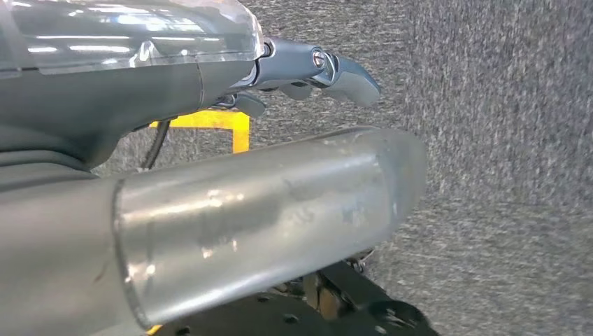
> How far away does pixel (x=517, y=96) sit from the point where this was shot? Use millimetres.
295mm
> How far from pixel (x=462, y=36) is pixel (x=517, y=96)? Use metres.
0.081m
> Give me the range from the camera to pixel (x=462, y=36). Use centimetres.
30.5cm
